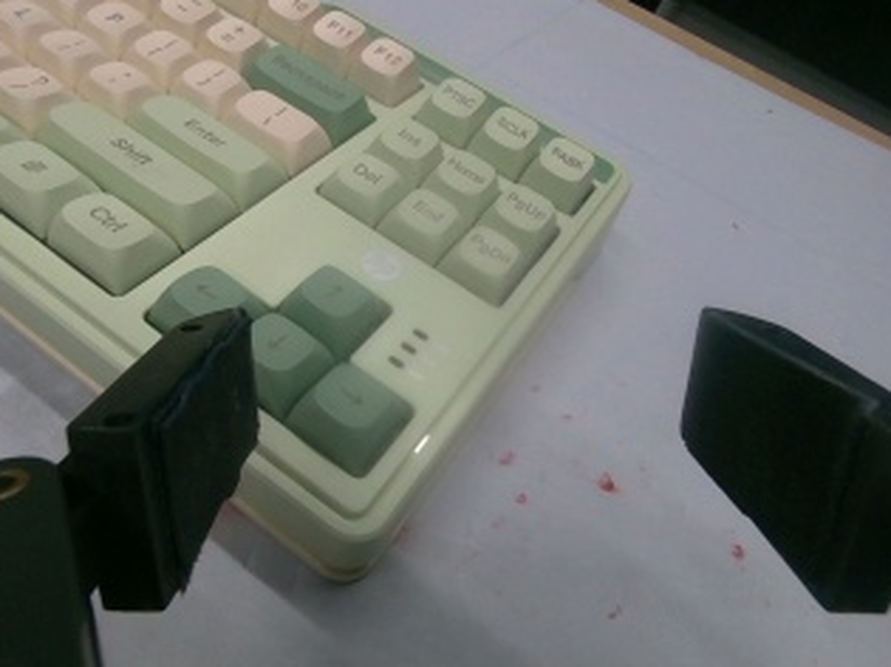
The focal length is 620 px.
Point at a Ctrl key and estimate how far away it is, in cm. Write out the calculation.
Pixel: (103, 235)
Endpoints: (64, 206), (148, 272)
Size in pixels = √((148 - 64)² + (272 - 206)²) = 107 px
Actual size ≈ 2.3 cm
Depth = focal length · actual size / size in pixels = 620 · 2.3 / 107 = 13.3 cm
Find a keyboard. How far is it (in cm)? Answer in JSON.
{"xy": [156, 156], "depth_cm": 14.9}
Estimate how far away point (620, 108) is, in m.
0.300
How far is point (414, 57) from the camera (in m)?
0.192
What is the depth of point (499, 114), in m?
0.184
